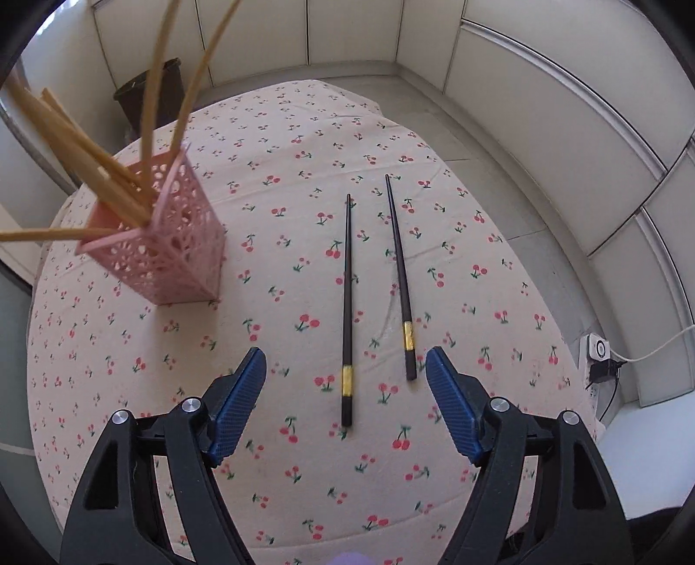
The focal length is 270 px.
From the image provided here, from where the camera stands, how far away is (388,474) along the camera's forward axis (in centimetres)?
14.4

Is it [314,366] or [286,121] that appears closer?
[314,366]

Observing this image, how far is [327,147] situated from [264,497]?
0.333 meters

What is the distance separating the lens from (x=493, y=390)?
16.9 cm

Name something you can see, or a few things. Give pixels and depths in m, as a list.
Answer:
- pink lattice holder (173, 257): 0.133 m
- cloth-covered bench (499, 270): 0.216 m

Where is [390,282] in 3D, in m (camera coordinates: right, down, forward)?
(0.033, 0.000, 0.207)

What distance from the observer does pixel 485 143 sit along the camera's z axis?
70.4cm

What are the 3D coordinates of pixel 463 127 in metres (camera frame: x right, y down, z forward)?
(0.419, -0.563, 0.787)

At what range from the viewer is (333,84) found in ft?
2.989

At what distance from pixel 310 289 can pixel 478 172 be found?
2.312 ft

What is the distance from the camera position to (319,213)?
0.773 ft

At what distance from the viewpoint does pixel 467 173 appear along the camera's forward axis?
0.663m

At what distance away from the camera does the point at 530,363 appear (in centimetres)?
17.8

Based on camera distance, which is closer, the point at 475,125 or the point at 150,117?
the point at 150,117

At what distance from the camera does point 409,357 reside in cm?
17.6

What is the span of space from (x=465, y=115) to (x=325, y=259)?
2.848 ft

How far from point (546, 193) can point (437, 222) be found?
0.564m

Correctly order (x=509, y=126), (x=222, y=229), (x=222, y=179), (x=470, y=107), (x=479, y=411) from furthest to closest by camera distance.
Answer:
(x=470, y=107) > (x=509, y=126) > (x=222, y=179) > (x=222, y=229) > (x=479, y=411)
